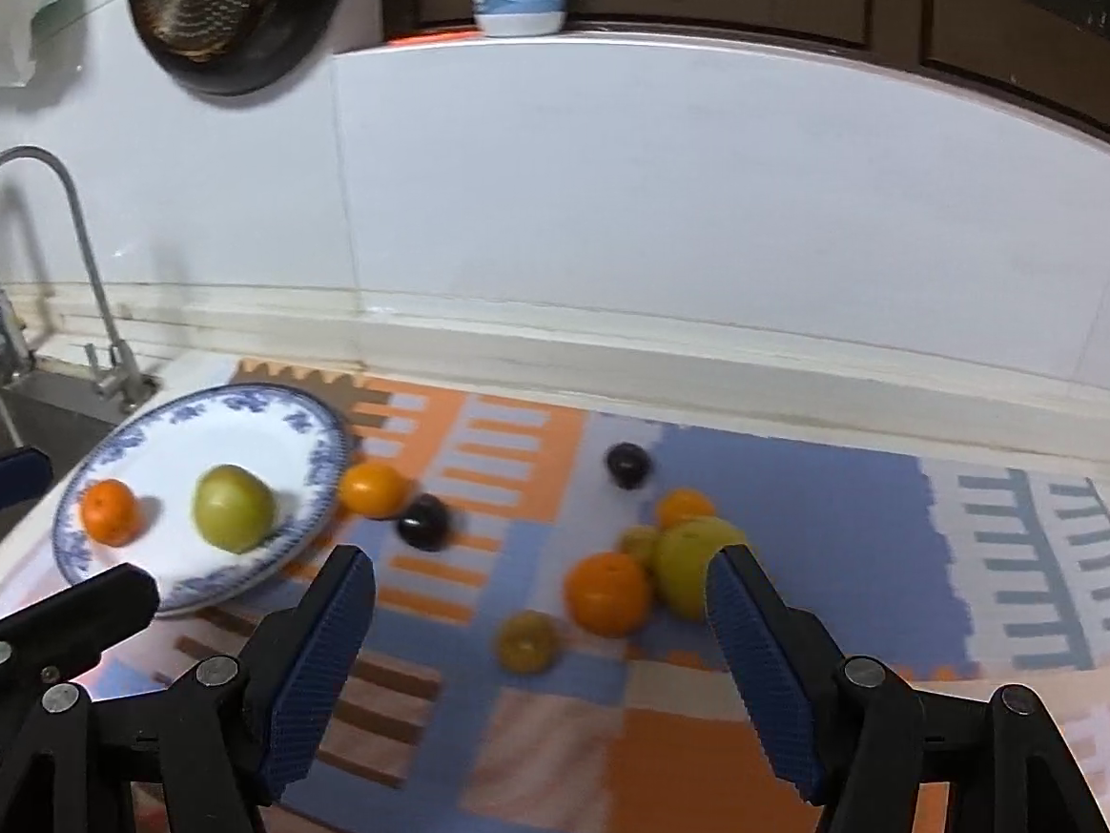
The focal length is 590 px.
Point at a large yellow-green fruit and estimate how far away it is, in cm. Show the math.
Pixel: (682, 556)
Endpoints: (665, 603), (717, 517)
Span in the image = √((717 - 665)² + (603 - 517)²) = 100 px
Actual span ≈ 4.6 cm
Depth = focal length × actual span / span in the image = 590 × 4.6 / 100 = 27.1 cm
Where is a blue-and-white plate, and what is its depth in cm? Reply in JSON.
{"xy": [284, 436], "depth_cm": 37.7}
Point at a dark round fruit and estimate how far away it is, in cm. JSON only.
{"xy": [422, 522], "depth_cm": 29.5}
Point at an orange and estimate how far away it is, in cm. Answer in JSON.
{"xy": [607, 592], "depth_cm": 24.6}
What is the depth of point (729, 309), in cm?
38.2
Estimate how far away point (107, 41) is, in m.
0.357
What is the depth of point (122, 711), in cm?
6.2
